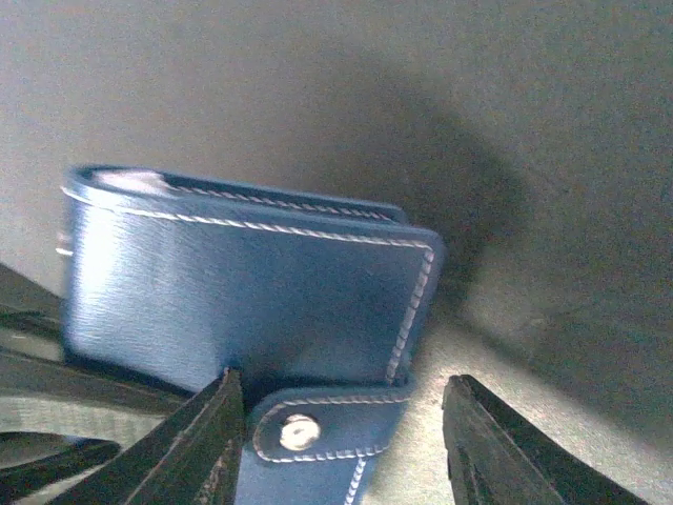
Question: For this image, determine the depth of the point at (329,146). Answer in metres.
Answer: ~0.132 metres

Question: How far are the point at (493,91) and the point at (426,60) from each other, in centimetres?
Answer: ~2.1 centimetres

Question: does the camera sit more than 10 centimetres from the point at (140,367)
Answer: no

